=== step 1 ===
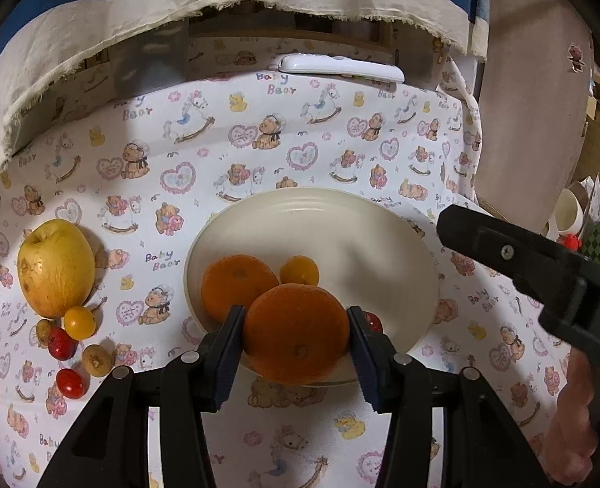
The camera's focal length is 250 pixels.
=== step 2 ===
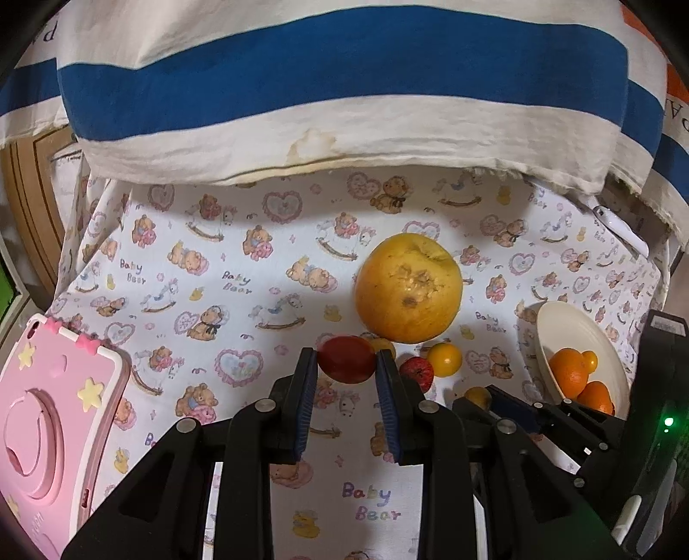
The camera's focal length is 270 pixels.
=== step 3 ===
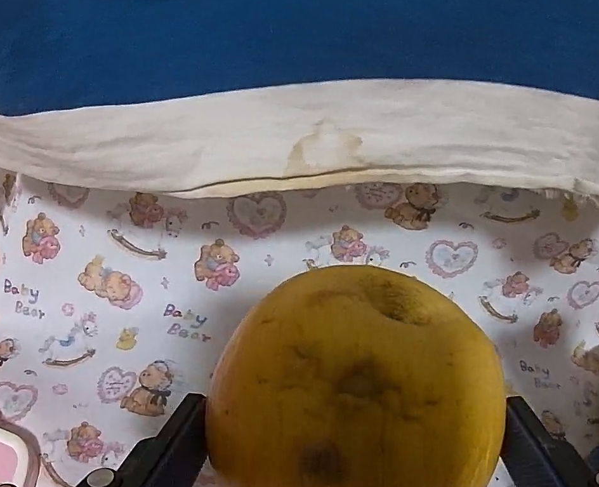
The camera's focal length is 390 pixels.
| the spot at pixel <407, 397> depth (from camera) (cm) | 8.0 |
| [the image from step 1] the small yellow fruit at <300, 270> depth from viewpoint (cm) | 16.6 |
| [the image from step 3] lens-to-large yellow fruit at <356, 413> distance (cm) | 7.9 |
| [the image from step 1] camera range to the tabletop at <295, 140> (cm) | 24.0 |
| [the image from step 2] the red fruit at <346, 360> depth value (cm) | 11.8 |
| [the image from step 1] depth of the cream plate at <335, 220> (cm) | 24.3 |
